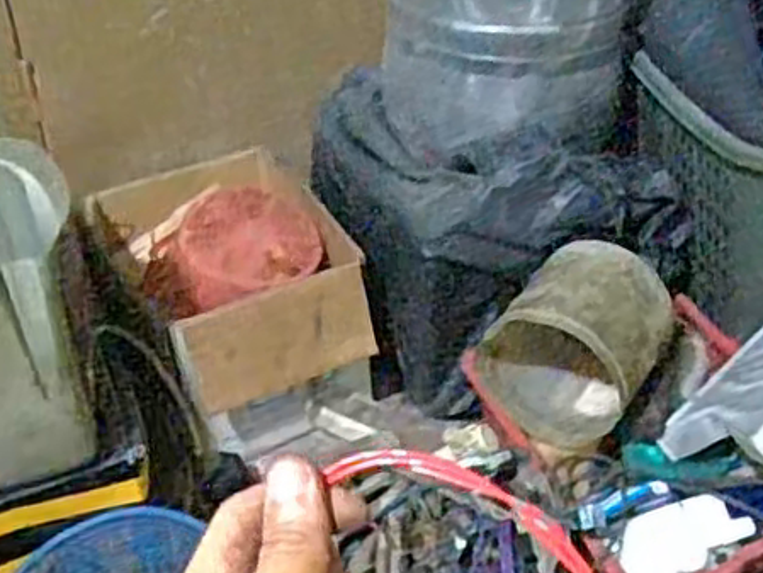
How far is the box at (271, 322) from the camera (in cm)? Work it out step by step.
Endpoints: (190, 164), (306, 382)
Real size ≈ 25.7 cm
Size in pixels = √((306 - 190)² + (382 - 164)²) = 247 px
Focal length ≈ 1020 px
Distance = focal length · real size / size in pixels = 1020 · 25.7 / 247 = 106.1 cm
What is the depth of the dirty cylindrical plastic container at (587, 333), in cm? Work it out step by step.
Endpoints: (648, 262), (513, 423)
Real size ≈ 19.7 cm
Size in pixels = √((648 - 513)² + (423 - 262)²) = 210 px
Distance = focal length · real size / size in pixels = 1020 · 19.7 / 210 = 95.7 cm
